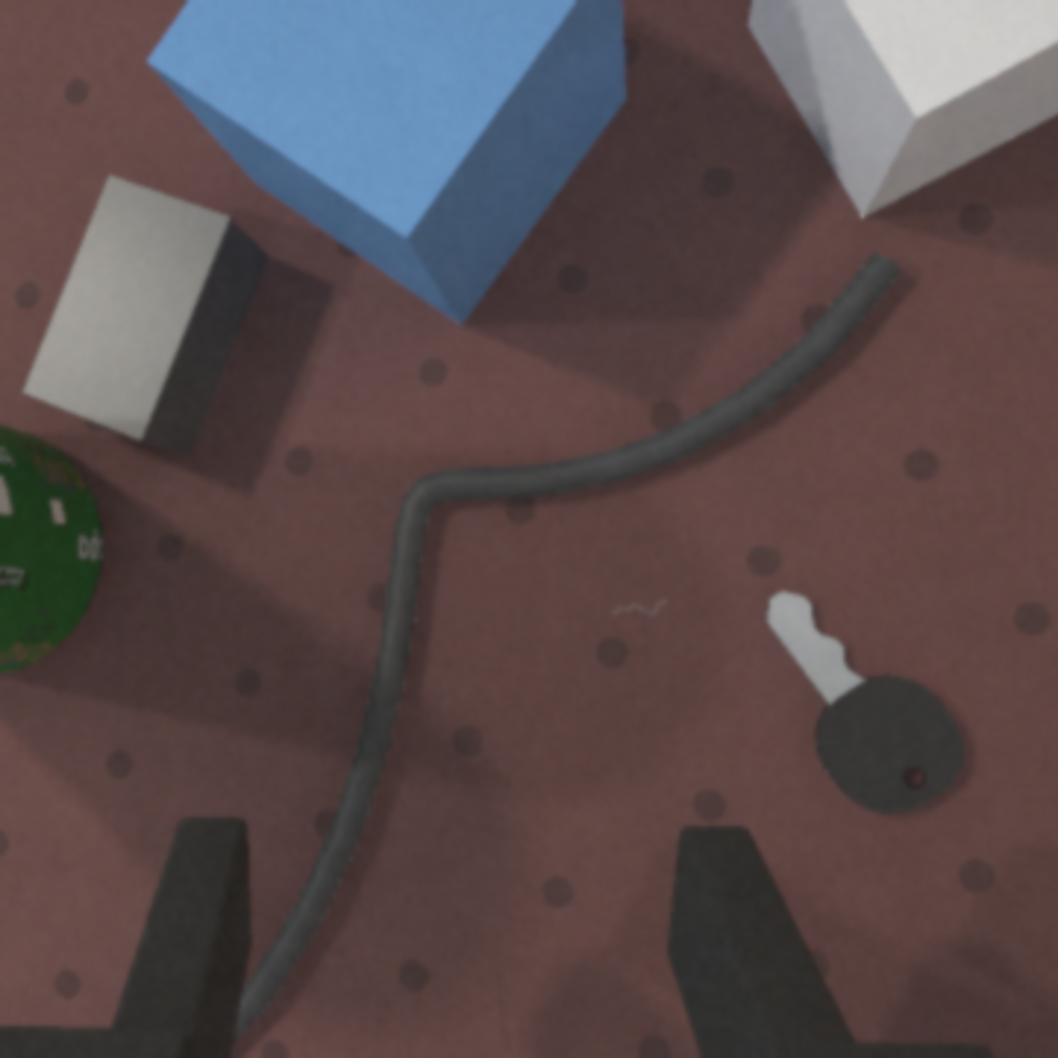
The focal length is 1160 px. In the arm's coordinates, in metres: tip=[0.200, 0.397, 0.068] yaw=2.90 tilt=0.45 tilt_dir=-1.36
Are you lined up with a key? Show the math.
Key: pixel (871, 721)
Going straight down, the gripper lands at: (506, 816)
Error right in the image ≈ 0.066 m
Error up in the image ≈ 0.021 m
Image right, in the arm's axes = (cos(yaw), sin(yaw)) = (cos(2.90), sin(2.90)) = (-0.971, 0.239)
Image up, in the arm's axes = (-sin(yaw), cos(yaw)) = (-0.239, -0.971)
Move = error right × image right + error up × image up = 0.066 × (-0.971, 0.239) + 0.021 × (-0.239, -0.971) = (-0.069, -0.005) m
New position = tip + move = (0.200, 0.397) + (-0.069, -0.005) = (0.131, 0.392) m
Distance to move = √((-0.069)² + (-0.005)²) = 0.069 m
Lined up (within 0.02 m)? 0.069 ≥ 0.02, so no
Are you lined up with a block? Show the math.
Block: pixel (148, 315)
Going straight down, the gripper lands at: (506, 816)
Error right in the image ≈ -0.067 m
Error up in the image ≈ 0.096 m
Image right, in the arm's axes = (cos(yaw), sin(yaw)) = (cos(2.90), sin(2.90)) = (-0.971, 0.239)
Image up, in the arm's axes = (-sin(yaw), cos(yaw)) = (-0.239, -0.971)
Move = error right × image right + error up × image up = -0.067 × (-0.971, 0.239) + 0.096 × (-0.239, -0.971) = (0.042, -0.109) m
New position = tip + move = (0.200, 0.397) + (0.042, -0.109) = (0.242, 0.288) m
Distance to move = √(0.042² + (-0.109)²) = 0.117 m
Lined up (within 0.02 m)? 0.117 ≥ 0.02, so no
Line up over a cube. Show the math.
Cube: pixel (407, 119)
Going straight down, the gripper lands at: (506, 816)
Error right in the image ≈ -0.010 m
Error up in the image ≈ 0.117 m
Image right, in the arm's axes = (cos(yaw), sin(yaw)) = (cos(2.90), sin(2.90)) = (-0.971, 0.239)
Image up, in the arm's axes = (-sin(yaw), cos(yaw)) = (-0.239, -0.971)
Move = error right × image right + error up × image up = -0.010 × (-0.971, 0.239) + 0.117 × (-0.239, -0.971) = (-0.018, -0.116) m
New position = tip + move = (0.200, 0.397) + (-0.018, -0.116) = (0.182, 0.281) m
Distance to move = √((-0.018)² + (-0.116)²) = 0.117 m
Lined up before the move (within 0.02 m)? 0.117 ≥ 0.02, so no
